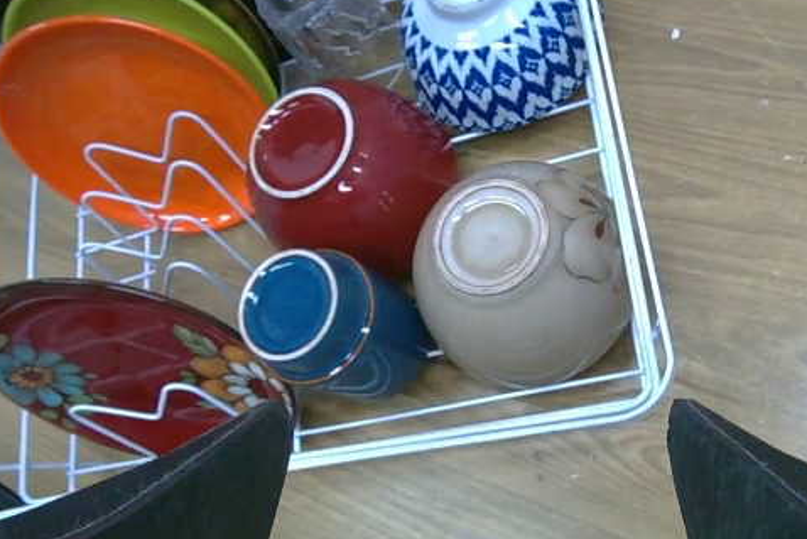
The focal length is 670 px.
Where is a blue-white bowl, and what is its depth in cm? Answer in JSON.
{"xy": [492, 34], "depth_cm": 32.5}
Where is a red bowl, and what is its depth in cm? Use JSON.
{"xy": [350, 166], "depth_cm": 31.5}
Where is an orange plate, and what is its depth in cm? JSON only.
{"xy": [80, 80], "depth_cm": 34.9}
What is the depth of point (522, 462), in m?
0.35
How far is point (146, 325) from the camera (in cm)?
31.6
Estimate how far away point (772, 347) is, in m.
0.32
